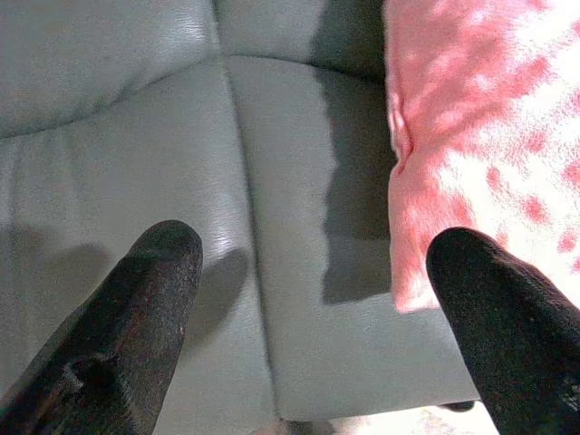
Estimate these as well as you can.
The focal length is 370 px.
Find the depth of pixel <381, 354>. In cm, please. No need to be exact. Roughly 20 cm from the viewpoint.
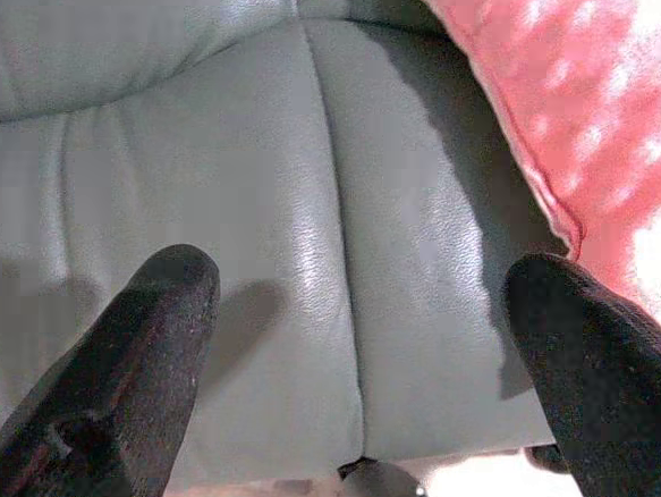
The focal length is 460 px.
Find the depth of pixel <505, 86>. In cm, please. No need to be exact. Roughly 18 cm from the viewpoint.
